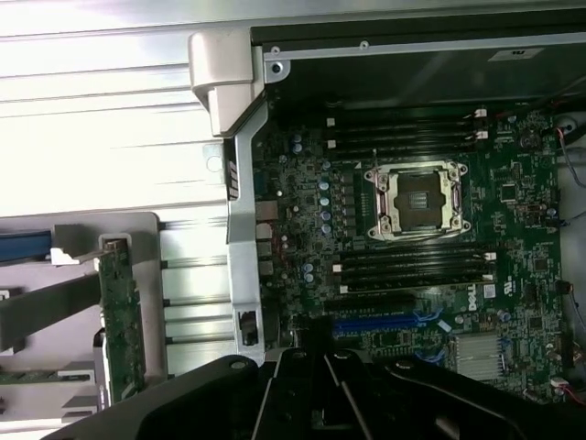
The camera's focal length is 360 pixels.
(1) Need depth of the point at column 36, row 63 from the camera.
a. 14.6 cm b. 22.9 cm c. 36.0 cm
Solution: c
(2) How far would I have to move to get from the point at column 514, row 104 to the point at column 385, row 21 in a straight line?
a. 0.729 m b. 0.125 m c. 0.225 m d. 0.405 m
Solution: c
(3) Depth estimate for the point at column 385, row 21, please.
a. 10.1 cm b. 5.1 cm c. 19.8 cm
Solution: c
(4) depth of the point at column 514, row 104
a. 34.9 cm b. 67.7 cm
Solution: a
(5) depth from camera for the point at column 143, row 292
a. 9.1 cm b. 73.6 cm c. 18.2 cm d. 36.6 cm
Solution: d
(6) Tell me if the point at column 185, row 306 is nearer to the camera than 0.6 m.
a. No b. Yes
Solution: b
